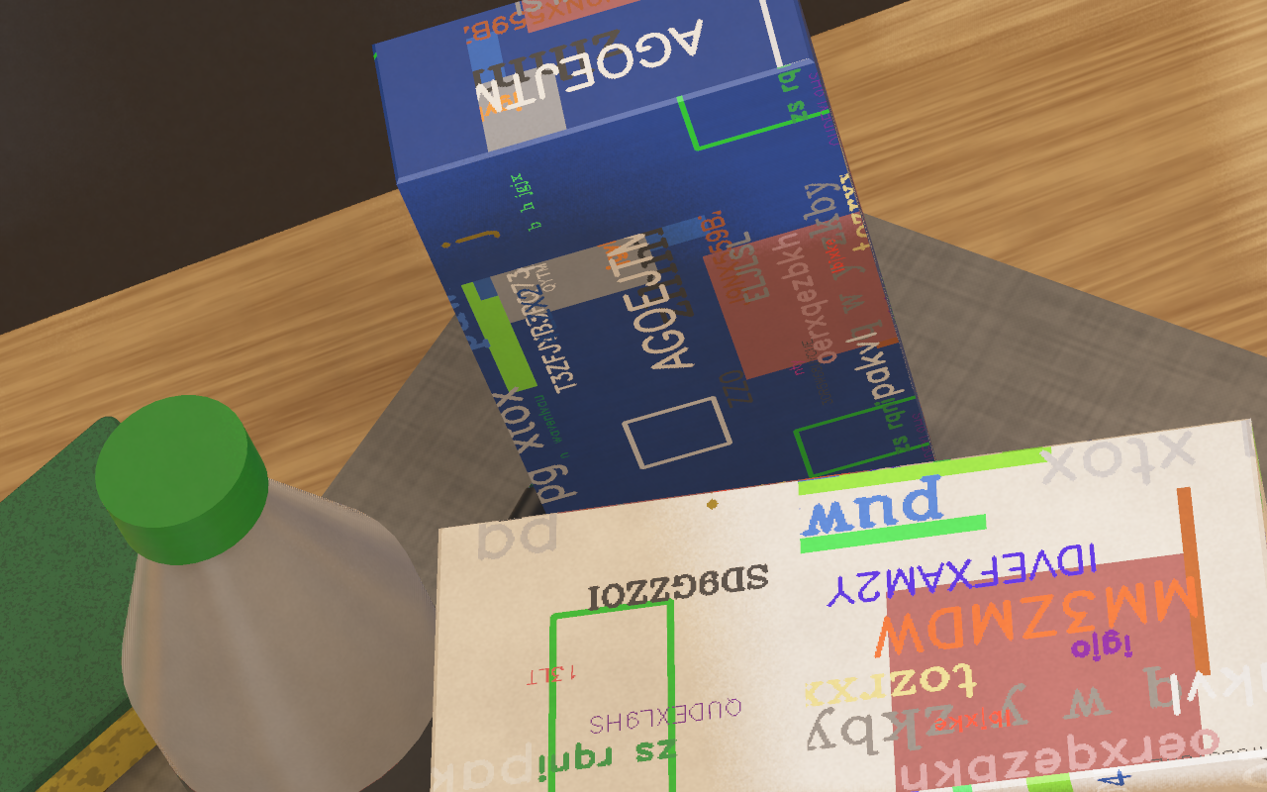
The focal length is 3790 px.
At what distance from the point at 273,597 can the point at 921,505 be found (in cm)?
15.8

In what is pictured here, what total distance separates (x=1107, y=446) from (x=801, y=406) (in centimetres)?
23.0

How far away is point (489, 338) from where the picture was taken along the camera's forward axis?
0.81 m

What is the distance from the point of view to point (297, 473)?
959 mm

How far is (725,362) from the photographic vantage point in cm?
82.7

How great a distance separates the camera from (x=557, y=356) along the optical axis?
0.82 m

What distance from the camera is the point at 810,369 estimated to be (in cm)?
83.5

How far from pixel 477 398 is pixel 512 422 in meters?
0.13

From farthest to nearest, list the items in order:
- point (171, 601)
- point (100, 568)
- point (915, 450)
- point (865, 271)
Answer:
point (100, 568) → point (915, 450) → point (865, 271) → point (171, 601)

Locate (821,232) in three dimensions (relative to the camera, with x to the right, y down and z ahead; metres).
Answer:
(0.039, -0.034, 0.798)

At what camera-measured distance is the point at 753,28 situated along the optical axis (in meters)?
0.77

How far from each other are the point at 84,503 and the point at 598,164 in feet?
0.73

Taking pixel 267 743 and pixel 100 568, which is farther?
pixel 100 568

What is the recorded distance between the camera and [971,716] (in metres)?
0.59

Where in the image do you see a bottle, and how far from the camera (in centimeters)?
(263, 617), 72.6 centimeters

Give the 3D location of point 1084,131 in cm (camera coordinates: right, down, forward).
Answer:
(11.5, -6.7, 96.4)

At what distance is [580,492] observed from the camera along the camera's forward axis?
85.5cm

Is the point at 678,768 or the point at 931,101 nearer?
the point at 678,768
